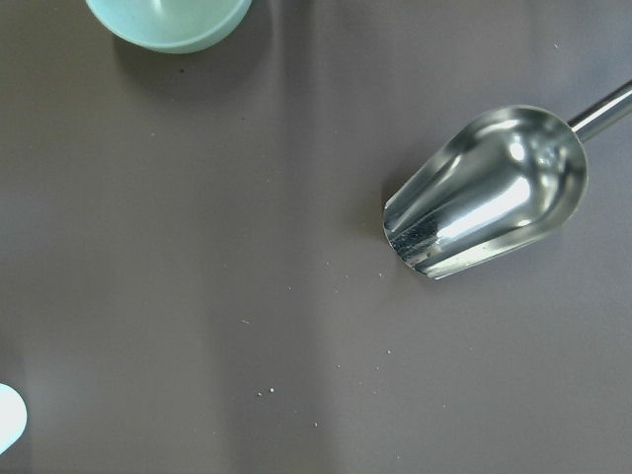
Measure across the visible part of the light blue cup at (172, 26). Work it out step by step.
True size ≈ 9.3 cm
Opposite edges: (105, 26), (236, 26)
Apparent size = 236 - 105 = 131 px
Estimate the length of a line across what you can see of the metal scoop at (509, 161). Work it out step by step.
True size ≈ 9.8 cm
Opposite edges: (490, 112), (539, 238)
Apparent size = √((539 - 490)² + (238 - 112)²) = 135 px
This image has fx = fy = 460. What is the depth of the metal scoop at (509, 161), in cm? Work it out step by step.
Depth = focal length · true size / apparent size = 460 · 9.8 / 135 = 33.4 cm
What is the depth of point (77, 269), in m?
0.39
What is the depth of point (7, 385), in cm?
40.0
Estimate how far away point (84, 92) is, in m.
0.39
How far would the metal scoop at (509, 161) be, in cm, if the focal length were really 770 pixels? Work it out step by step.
Depth = focal length · true size / apparent size = 770 · 9.8 / 135 = 55.9 cm
